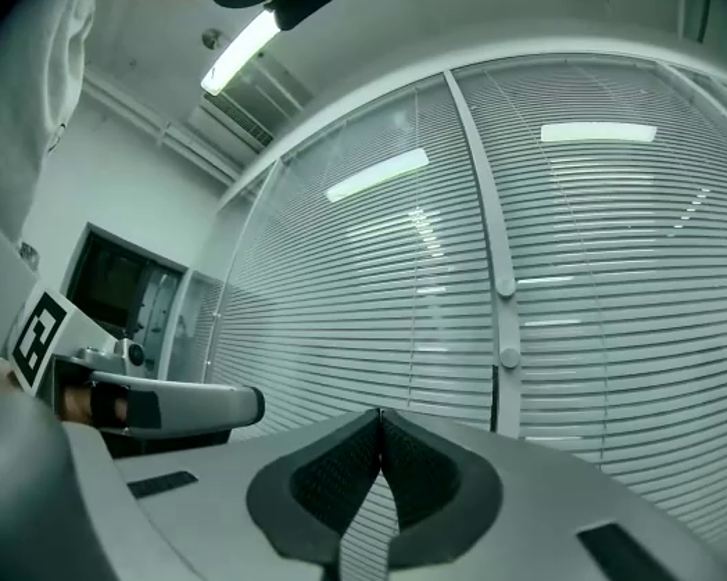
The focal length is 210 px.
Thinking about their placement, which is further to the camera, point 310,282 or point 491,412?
point 310,282

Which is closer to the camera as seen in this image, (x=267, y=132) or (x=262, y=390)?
(x=262, y=390)

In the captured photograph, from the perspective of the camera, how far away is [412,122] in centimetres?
68.1

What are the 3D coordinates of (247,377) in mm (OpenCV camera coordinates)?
(-405, 297, 646)

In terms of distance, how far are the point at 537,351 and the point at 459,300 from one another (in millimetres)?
165

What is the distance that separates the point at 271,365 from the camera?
59.9cm

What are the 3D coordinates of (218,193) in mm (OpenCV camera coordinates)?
(-1792, -1207, 2221)

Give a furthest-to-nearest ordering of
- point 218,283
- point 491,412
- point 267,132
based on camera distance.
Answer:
point 267,132 > point 218,283 > point 491,412

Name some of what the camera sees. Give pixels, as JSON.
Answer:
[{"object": "dark screen", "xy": [113, 289]}]

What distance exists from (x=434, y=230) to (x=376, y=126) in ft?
2.265

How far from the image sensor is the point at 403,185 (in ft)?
1.876

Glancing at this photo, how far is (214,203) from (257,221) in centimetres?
176.1

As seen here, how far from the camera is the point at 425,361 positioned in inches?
14.57

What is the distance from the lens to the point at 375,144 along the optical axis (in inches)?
29.23

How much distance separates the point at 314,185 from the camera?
86.6 cm

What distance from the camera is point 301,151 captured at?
3.828 feet

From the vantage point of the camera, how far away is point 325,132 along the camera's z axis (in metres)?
1.099

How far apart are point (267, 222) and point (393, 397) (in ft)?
3.231
